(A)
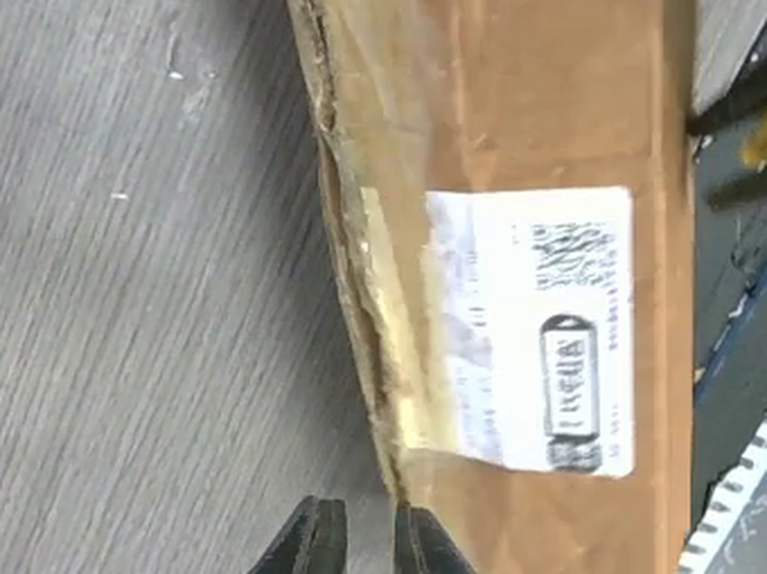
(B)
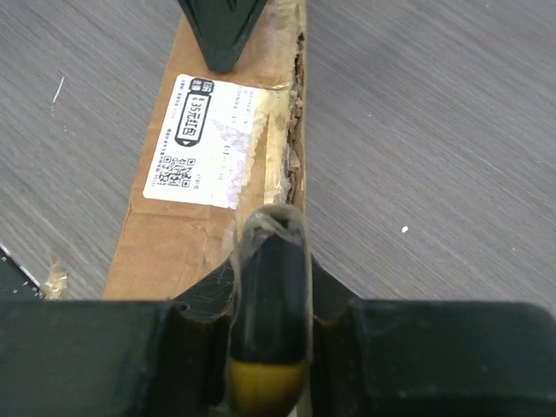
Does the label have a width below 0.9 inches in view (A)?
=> Nope
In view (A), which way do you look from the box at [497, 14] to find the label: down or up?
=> Down
